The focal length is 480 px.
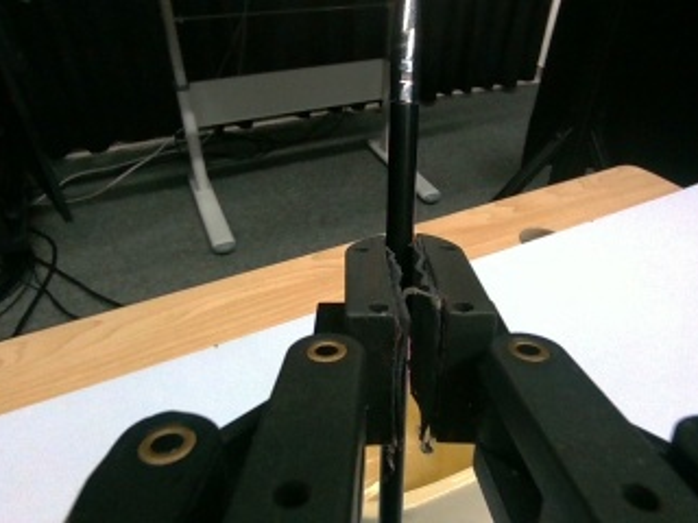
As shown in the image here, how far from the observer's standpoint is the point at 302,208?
1694 millimetres

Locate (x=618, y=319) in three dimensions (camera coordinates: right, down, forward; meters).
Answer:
(0.222, 0.048, 0.386)

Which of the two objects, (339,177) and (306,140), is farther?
(306,140)

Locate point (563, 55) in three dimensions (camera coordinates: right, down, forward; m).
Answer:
(0.620, -0.594, 1.349)

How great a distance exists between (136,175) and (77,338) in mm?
1640

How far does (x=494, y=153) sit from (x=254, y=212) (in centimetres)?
106.0

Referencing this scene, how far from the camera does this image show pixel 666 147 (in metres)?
1.196

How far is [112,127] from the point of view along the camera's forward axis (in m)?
1.976

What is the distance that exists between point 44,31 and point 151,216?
78.5 centimetres

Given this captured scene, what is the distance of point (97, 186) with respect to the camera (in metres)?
1.792

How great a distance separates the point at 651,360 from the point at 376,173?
1.607 metres

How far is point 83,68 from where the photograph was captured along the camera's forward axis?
181.1 cm

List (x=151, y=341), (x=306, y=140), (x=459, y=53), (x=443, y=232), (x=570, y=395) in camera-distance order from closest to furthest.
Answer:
1. (x=570, y=395)
2. (x=151, y=341)
3. (x=443, y=232)
4. (x=306, y=140)
5. (x=459, y=53)

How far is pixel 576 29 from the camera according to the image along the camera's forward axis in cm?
129.1

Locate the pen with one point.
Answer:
[400,142]

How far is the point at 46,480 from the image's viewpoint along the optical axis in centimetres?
28.0

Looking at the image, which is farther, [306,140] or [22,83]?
[306,140]

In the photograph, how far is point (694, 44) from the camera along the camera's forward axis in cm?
106.9
